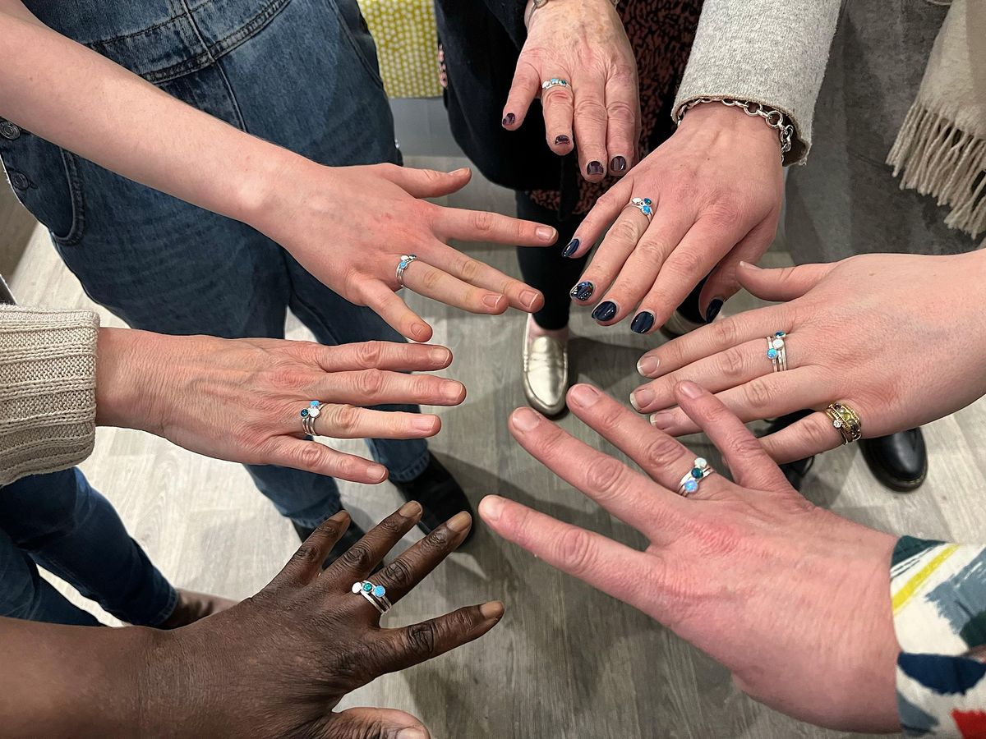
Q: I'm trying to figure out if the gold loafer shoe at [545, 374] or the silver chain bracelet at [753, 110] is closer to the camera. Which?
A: The silver chain bracelet, it seems.
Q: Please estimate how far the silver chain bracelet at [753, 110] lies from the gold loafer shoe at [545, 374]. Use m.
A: About 0.434 m, straight-line.
